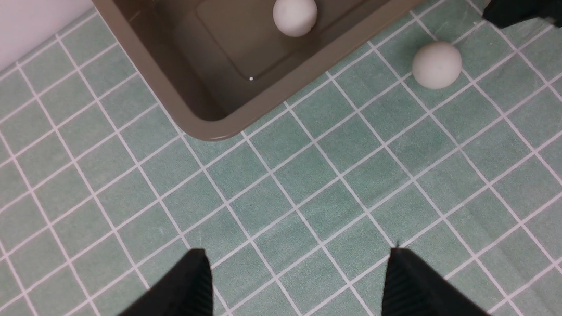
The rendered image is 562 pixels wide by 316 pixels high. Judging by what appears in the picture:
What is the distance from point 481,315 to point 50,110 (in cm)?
46.2

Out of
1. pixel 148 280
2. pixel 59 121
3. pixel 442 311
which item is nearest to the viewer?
pixel 442 311

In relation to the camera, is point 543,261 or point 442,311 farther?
point 543,261

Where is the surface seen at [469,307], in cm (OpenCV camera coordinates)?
(3.5, 2.8, 8.7)

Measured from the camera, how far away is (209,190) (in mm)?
420

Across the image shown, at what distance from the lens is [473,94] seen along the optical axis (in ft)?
1.35

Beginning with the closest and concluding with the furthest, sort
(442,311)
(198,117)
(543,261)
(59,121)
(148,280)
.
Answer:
(442,311), (198,117), (543,261), (148,280), (59,121)

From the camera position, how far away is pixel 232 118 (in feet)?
1.11

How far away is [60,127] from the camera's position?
45.4cm

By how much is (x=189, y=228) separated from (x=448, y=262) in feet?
0.72

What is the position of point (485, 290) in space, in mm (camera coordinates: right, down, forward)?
(162, 105, 371)

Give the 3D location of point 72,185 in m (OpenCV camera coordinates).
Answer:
(-0.192, 0.025, 0.437)

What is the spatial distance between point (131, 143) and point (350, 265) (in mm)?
228

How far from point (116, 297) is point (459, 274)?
0.945ft

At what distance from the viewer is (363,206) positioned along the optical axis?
0.40 meters

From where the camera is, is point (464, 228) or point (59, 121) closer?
point (464, 228)

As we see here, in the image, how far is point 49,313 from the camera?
0.41 meters

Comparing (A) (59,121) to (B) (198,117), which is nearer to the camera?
(B) (198,117)

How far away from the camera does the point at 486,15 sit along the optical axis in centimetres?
38.3

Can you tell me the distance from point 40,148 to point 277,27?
0.25 meters

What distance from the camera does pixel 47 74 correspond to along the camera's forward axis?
1.541 feet

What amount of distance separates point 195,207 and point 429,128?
0.22 meters

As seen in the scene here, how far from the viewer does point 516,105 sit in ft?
1.33
